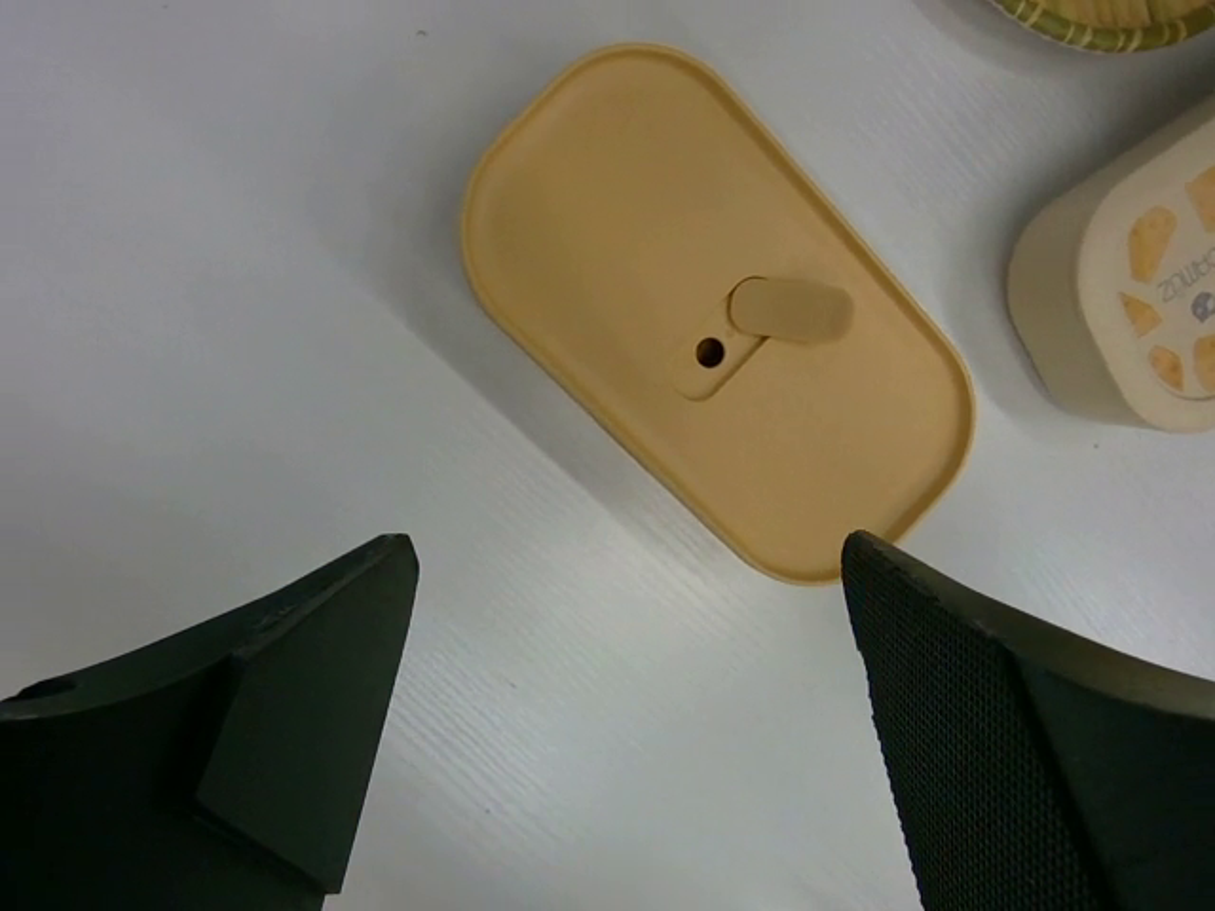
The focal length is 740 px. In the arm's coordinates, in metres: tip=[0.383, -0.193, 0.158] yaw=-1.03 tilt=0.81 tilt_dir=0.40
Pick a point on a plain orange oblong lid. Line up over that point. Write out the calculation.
Plain orange oblong lid: pixel (652, 245)
Spot straight below the gripper: (574, 483)
Error right in the image: about 0.022 m
Error up in the image: about 0.080 m
Image right, in the arm's axes = (cos(yaw), sin(yaw)) = (cos(-1.03), sin(-1.03)) = (0.515, -0.857)
Image up, in the arm's axes = (-sin(yaw), cos(yaw)) = (0.857, 0.515)
Move = error right * image right + error up * image up = 0.022 * (0.515, -0.857) + 0.080 * (0.857, 0.515) = (0.080, 0.022) m
Goal = tip + move = (0.383, -0.193) + (0.080, 0.022) = (0.463, -0.171) m
Distance to move = sqrt(0.080^2 + 0.022^2) = 0.083 m
Lined up before moving (within 0.02 m)? 0.083 >= 0.02, so no
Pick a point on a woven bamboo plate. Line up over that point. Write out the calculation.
Woven bamboo plate: pixel (1111, 27)
Spot straight below the gripper: (574, 483)
Error right in the image: about 0.206 m
Error up in the image: about 0.174 m
Image right, in the arm's axes = (cos(yaw), sin(yaw)) = (cos(-1.03), sin(-1.03)) = (0.515, -0.857)
Image up, in the arm's axes = (-sin(yaw), cos(yaw)) = (0.857, 0.515)
Move = error right * image right + error up * image up = 0.206 * (0.515, -0.857) + 0.174 * (0.857, 0.515) = (0.255, -0.087) m
Goal = tip + move = (0.383, -0.193) + (0.255, -0.087) = (0.638, -0.280) m
Distance to move = sqrt(0.255^2 + (-0.087)^2) = 0.269 m
Lined up before moving (within 0.02 m)? 0.269 >= 0.02, so no
